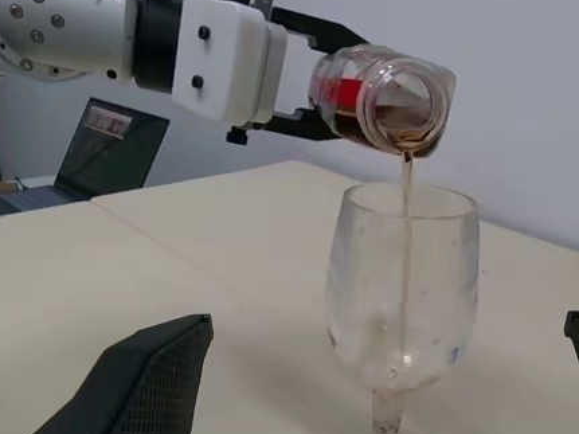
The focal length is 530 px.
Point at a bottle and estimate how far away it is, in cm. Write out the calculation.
Position in the image: (380, 98)
Edges: (364, 143), (395, 52)
Apparent size = sqrt((395 - 364)^2 + (143 - 52)^2) = 96 px
Actual size ≈ 4.0 cm
Distance = focal length * actual size / apparent size = 530 * 4.0 / 96 = 22.1 cm
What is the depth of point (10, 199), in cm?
85.4
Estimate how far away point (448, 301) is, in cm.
22.1
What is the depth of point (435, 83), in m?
0.218
